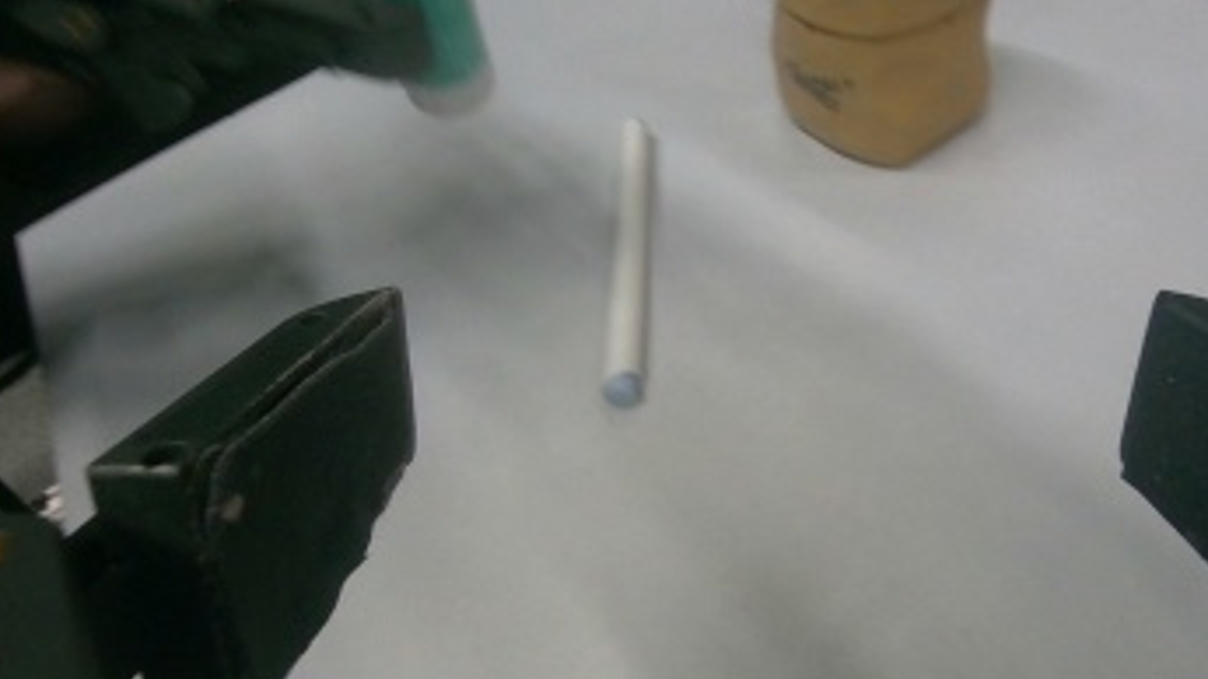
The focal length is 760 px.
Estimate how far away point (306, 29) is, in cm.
16.8
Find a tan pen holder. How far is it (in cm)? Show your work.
Location: (877, 43)
Endpoints: (777, 22), (983, 31)
Size in pixels = √((983 - 777)² + (31 - 22)²) = 206 px
True size ≈ 7.2 cm
Distance from the camera = focal length · true size / size in pixels = 760 · 7.2 / 206 = 26.6 cm
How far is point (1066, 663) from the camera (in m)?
0.168
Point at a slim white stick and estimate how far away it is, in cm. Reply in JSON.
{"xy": [625, 376], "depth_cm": 23.9}
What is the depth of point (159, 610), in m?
0.059
